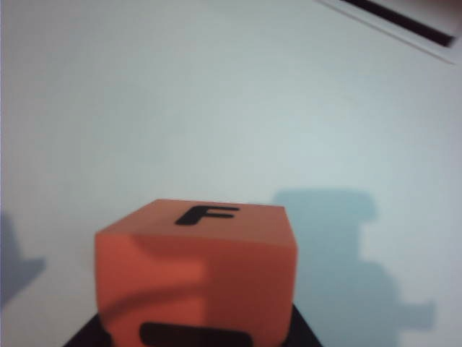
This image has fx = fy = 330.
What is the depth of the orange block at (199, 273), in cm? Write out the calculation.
Real span ≈ 4.7 cm
Edges: (96, 273), (294, 273)
Apparent span = 294 − 96 = 198 px
Depth = focal length × real span ÷ apparent span = 330 × 4.7 ÷ 198 = 7.8 cm
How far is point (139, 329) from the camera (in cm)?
7.9
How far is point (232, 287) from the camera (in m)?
0.076
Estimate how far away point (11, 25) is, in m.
0.438
